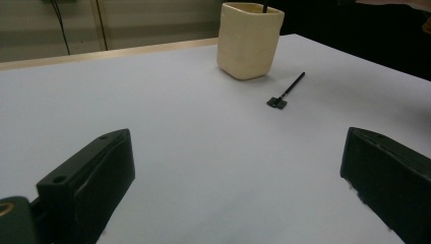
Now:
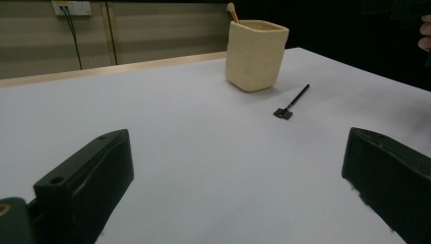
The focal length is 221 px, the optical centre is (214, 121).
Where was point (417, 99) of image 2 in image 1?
[414, 88]
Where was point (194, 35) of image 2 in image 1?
[187, 20]
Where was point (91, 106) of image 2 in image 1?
[71, 95]
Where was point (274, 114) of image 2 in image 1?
[268, 103]
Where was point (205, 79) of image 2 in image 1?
[196, 67]
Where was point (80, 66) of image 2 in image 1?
[68, 52]
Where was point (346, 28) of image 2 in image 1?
[343, 15]
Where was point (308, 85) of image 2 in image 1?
[304, 73]
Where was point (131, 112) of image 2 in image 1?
[114, 102]
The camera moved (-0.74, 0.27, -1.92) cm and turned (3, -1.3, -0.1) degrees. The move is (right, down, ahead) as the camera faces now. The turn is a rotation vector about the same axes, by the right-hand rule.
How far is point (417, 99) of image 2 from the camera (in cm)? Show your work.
Match in image 1: (414, 88)
Lens distortion: small
Without the rotation = (414, 88) rotated by (-3, 1.3, 0.1) degrees = (422, 100)
Shift in x = 422 − 417 = 5 px, too small to triangulate
Estimated depth ≈ 45.1 cm
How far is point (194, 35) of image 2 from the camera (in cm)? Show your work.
Match in image 1: (187, 20)
Lens distortion: small
Without the rotation = (187, 20) rotated by (-3, 1.3, 0.1) degrees = (193, 34)
Shift in x = 193 − 194 = -1 px, too small to triangulate
Estimated depth ≈ 170.0 cm
